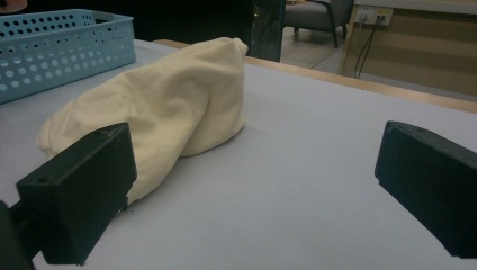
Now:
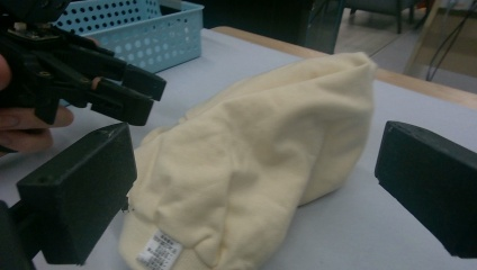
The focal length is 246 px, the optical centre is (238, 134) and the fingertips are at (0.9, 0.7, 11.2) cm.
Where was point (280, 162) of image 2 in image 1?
[173, 114]
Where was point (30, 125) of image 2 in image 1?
out of view
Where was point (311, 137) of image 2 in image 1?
[195, 95]
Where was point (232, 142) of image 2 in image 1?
[132, 99]
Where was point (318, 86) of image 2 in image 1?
[195, 56]
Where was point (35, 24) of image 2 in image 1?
out of view
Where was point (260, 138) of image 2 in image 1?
[154, 97]
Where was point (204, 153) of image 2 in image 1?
[107, 106]
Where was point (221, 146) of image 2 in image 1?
[121, 101]
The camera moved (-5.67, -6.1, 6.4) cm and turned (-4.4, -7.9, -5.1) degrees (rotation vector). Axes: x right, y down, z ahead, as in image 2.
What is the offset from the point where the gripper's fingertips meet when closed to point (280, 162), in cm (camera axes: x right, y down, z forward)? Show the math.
Match in image 1: (173, 114)
Lens distortion: small
Corrected for the turn = (173, 114) rotated by (4.4, 7.9, 5.1) degrees = (211, 91)
Shift in y = 91 − 162 = -71 px
Pixels from centre = 91 − 134 = -43 px
Depth = (focal length × move down − pixels from centre × move ahead) / shift = (246 × (-6.1) − (-43) × 6.4) / (-71) = (-1500.6 − (-275.2)) / (-71) = -1225.4 / (-71) = 17.3 cm
Right of the camera = (x − centre x) × depth / focal length = (280 − 238) × 17.3 / 246 = 3.0 cm
Down from the camera = (y − centre y) × depth / focal length = (162 − 134) × 17.3 / 246 = 2.0 cm
From the fingertips = (right, down, depth) − fingertips = (3.0, 2.0, 17.3) − (0.9, 0.7, 11.2) = (2.1, 1.3, 6.1) cm
Between the fingers? no
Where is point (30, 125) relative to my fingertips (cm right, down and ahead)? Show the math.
Match in image 1: out of view, so can't triangulate
Depth ≈ 20.3 cm
Right of the camera = (x − centre x) × depth / focal length = (30 − 238) × 20.3 / 246 = -17.2 cm
Down from the camera = (y − centre y) × depth / focal length = (125 − 134) × 20.3 / 246 = -0.7 cm
From the fingertips = (right, down, depth) − fingertips = (-17.2, -0.7, 20.3) − (0.9, 0.7, 11.2) = (-18.1, -1.4, 9.1) cm
Between the fingers? no
